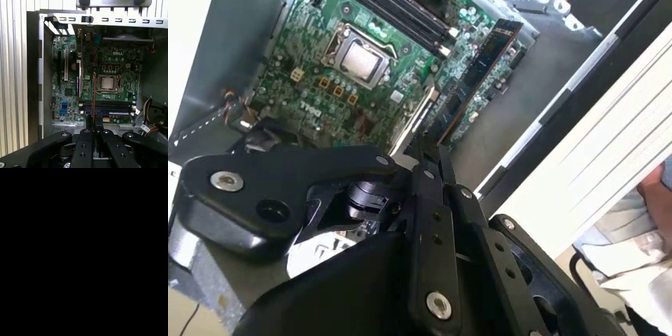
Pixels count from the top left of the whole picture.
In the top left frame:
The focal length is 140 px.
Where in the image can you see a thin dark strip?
(94,95)

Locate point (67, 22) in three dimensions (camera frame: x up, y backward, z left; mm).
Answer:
(101, -226, 27)

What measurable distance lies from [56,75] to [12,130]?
0.232 meters

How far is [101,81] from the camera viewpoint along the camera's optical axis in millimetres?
391

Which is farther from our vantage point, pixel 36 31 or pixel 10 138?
pixel 10 138

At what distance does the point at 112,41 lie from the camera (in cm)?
25.8

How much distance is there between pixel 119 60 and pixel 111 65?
0.084ft

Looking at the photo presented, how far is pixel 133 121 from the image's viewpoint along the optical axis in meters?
0.405

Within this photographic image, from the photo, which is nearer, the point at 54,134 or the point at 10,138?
the point at 54,134

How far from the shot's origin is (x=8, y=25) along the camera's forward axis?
15.42 inches

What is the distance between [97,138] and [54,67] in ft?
0.973

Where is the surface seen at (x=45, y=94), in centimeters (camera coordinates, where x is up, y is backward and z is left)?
(-2.7, -34.6, 9.6)

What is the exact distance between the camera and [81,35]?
31.6cm

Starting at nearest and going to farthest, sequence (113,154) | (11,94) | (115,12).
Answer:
(113,154), (115,12), (11,94)

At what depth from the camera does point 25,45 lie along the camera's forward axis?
0.397 m

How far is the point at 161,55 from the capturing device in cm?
29.2

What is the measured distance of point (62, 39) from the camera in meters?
0.383

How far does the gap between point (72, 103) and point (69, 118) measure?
4.7cm
